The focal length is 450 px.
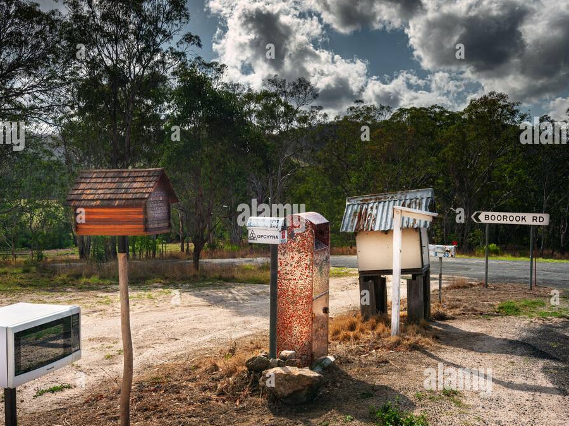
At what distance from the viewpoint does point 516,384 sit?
6917mm

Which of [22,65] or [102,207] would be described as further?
[22,65]

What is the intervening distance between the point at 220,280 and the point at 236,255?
54.0ft

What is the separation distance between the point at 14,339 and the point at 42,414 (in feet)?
9.37

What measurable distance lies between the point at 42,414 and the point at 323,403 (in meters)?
3.83

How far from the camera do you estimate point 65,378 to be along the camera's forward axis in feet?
24.5

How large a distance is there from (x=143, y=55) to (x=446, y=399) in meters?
27.9

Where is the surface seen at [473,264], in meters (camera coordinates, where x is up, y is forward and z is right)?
(-3.15, 27.46, 11.34)

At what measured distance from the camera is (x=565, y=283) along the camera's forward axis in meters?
19.3

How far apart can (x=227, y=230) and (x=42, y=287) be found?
1483 inches

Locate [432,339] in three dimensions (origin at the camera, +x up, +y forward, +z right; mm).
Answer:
(-2678, 9523, 3125)

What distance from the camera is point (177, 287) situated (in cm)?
1916

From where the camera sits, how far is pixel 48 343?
415 cm

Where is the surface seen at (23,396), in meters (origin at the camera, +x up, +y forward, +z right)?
(-2.79, 6.59, -3.96)

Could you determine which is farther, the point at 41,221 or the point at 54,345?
the point at 41,221

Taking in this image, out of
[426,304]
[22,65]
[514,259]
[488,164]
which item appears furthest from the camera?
[488,164]

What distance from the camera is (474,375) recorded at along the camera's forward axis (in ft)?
23.8

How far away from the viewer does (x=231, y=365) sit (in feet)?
23.4

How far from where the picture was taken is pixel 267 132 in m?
42.1

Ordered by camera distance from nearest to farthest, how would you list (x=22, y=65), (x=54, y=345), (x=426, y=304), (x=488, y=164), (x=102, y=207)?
(x=54, y=345)
(x=102, y=207)
(x=426, y=304)
(x=22, y=65)
(x=488, y=164)

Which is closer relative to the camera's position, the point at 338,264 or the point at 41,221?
the point at 338,264

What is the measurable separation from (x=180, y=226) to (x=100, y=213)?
38.6 meters

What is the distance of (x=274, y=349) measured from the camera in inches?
277
